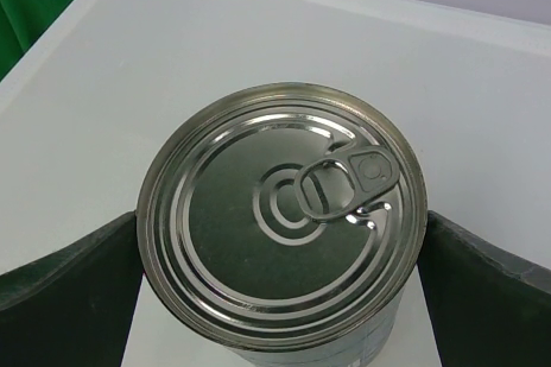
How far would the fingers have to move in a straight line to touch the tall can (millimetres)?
That's about 23 millimetres.
